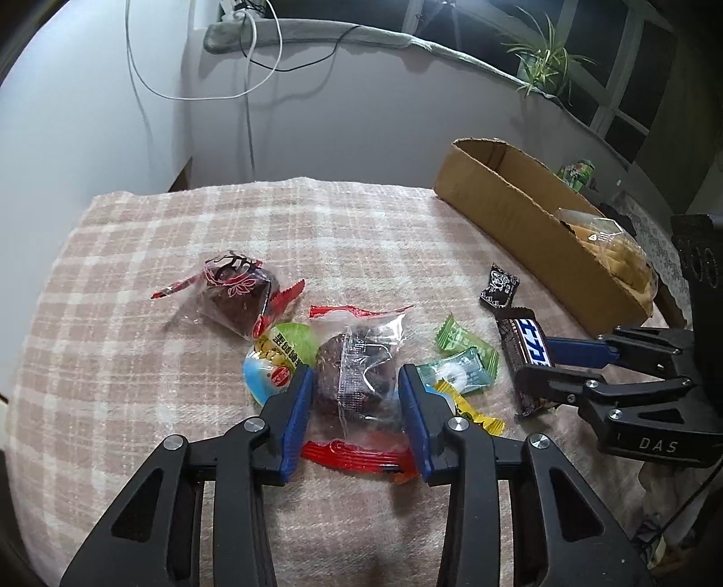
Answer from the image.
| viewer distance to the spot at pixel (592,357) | 12.7 cm |
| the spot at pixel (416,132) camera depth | 57.1 cm |
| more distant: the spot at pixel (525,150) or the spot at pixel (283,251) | the spot at pixel (525,150) |
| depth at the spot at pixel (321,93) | 46.3 cm |
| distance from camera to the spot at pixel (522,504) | 4.9 cm |
